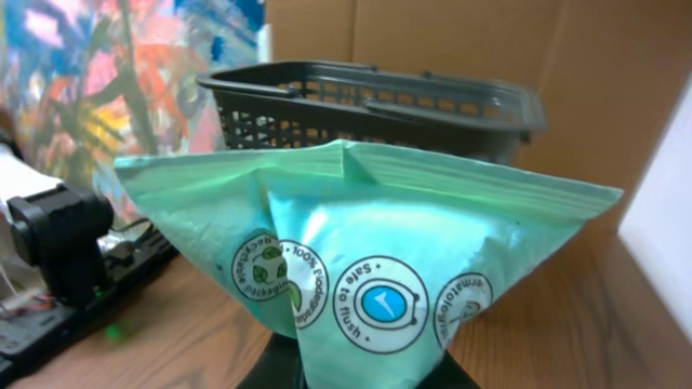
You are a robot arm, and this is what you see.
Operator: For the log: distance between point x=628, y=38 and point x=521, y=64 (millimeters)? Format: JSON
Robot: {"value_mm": 162}
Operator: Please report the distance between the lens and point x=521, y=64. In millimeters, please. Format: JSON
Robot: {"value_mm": 652}
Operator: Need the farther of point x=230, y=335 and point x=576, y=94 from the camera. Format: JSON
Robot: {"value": "point x=576, y=94"}
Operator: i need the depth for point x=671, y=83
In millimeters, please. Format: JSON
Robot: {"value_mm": 589}
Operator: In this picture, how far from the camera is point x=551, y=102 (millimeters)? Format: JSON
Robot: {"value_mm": 661}
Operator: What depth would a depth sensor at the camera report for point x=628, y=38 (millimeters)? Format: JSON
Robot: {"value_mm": 584}
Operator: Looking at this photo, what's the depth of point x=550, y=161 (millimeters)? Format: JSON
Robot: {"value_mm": 707}
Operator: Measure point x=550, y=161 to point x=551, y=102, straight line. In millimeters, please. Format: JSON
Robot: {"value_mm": 121}
